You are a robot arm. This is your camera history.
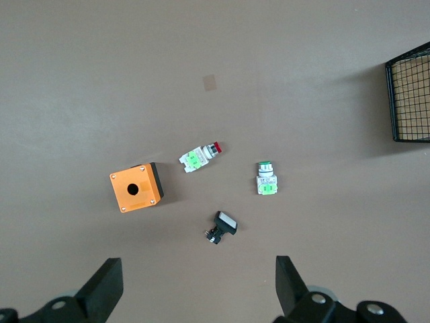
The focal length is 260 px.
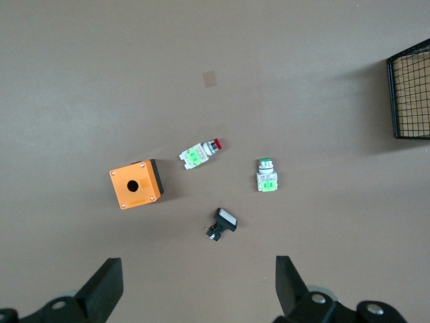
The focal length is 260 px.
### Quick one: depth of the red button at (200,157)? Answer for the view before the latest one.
51.0 centimetres

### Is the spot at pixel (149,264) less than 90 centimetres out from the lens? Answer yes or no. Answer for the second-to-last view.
Yes

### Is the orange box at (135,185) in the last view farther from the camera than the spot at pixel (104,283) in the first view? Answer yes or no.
Yes

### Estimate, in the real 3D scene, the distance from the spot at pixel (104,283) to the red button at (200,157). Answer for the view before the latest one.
39.1 centimetres

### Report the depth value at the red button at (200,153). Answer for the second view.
50.8 centimetres

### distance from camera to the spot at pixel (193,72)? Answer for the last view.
51.5 centimetres

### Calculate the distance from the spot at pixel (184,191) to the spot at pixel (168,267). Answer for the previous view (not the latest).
17.5 centimetres

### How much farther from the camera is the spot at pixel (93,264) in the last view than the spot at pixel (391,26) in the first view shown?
8.2 centimetres

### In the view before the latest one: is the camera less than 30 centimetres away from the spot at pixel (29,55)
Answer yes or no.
No

